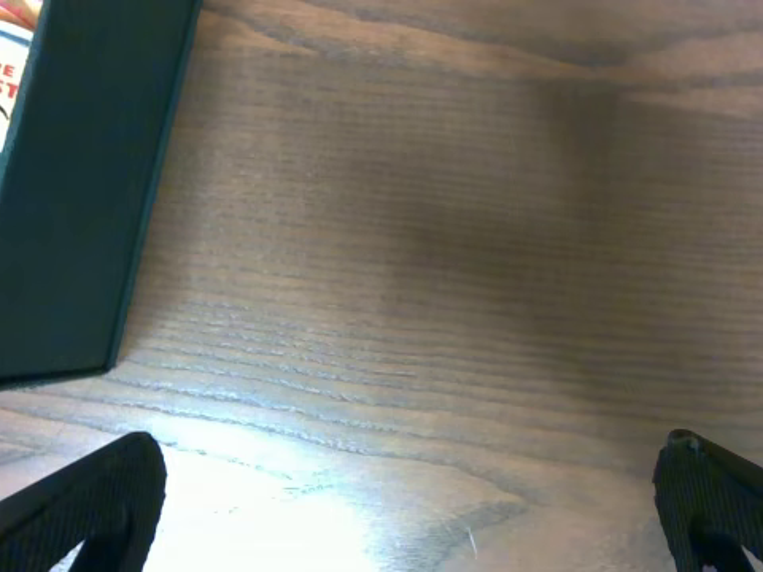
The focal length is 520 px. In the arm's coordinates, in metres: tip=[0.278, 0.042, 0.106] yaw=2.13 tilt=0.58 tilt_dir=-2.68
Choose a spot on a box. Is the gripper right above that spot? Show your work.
Box: at (73, 189)
Spot straight below the gripper: (385, 410)
Offset right in the picture ≈ -0.105 m
Offset up in the picture ≈ 0.075 m
Picture right, in the arm's axes = (cos(yaw), sin(yaw)) = (cos(2.13), sin(2.13)) = (-0.531, 0.848)
Picture up, in the arm's axes = (-sin(yaw), cos(yaw)) = (-0.848, -0.531)
Move = offset right × picture right + offset up × picture up = -0.105 × (-0.531, 0.848) + 0.075 × (-0.848, -0.531) = (-0.008, -0.129) m
Target = tip + move = (0.278, 0.042) + (-0.008, -0.129) = (0.270, -0.087) m
Length of the move = √((-0.008)² + (-0.129)²) = 0.129 m
Lined up (within 0.02 m)? 0.129 ≥ 0.02, so no
